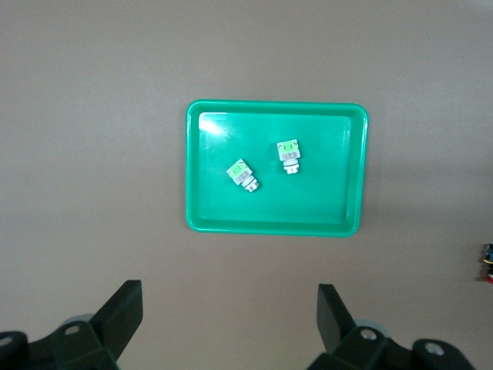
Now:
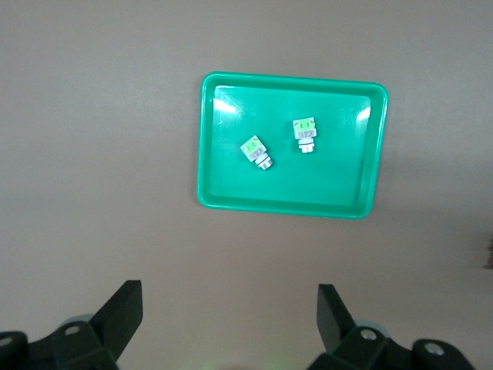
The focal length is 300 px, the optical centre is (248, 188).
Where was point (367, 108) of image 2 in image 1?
[349, 128]
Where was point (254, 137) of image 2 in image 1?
[240, 161]
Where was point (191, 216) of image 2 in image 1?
[181, 241]
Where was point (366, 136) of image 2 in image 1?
[349, 155]
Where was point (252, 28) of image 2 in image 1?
[233, 56]
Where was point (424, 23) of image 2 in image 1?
[397, 46]
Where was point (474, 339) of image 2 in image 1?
[473, 354]
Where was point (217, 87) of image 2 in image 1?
[202, 114]
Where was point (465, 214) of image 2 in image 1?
[453, 227]
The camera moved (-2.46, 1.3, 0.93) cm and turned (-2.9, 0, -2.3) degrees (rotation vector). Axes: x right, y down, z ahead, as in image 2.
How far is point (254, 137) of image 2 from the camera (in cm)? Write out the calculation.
Match in image 1: (240, 161)
Lens distortion: small
With the camera's turn undone = (240, 161) rotated by (2.9, 0, 2.3) degrees = (241, 145)
Disparity in x = 241 - 254 = -13 px
Pixels from centre = 241 - 248 = -7 px
Depth = (focal length * move right - pixels from centre * move ahead) / disparity = (300 * (-2.46) - (-7) * 0.93) / (-13) = (-738 - (-6.51)) / (-13) = -731.49 / (-13) = 56.3 cm
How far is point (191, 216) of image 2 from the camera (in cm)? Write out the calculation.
Match in image 1: (181, 241)
Lens distortion: small
With the camera's turn undone = (181, 241) rotated by (2.9, 0, 2.3) degrees = (180, 223)
Disparity in x = 180 - 191 = -11 px
Pixels from centre = 180 - 248 = -68 px
Depth = (focal length * move right - pixels from centre * move ahead) / disparity = (300 * (-2.46) - (-68) * 0.93) / (-11) = (-738 - (-63.24)) / (-11) = -674.76 / (-11) = 61.3 cm
